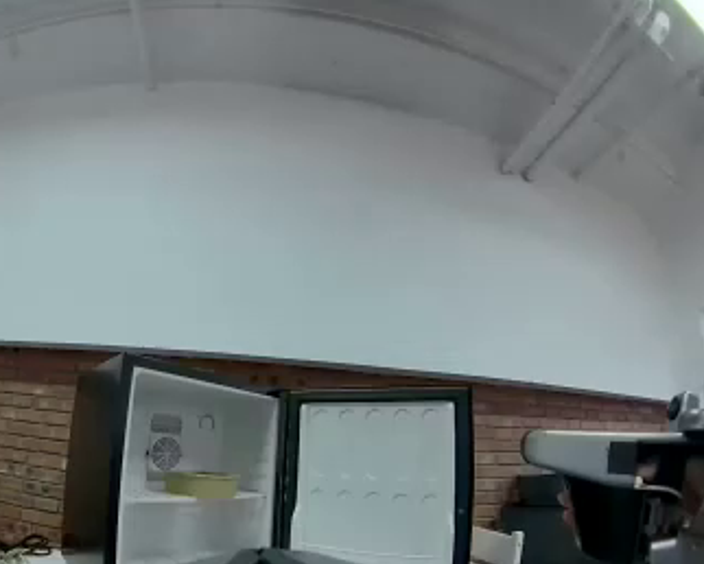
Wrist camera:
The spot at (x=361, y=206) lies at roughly 1.6 meters from the camera.
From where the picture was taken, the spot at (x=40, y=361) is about 0.9 meters away.
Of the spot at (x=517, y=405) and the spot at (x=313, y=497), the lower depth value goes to the spot at (x=313, y=497).
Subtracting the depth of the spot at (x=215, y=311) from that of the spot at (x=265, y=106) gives 0.6 meters.
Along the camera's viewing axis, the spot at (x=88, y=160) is 1.3 meters out.
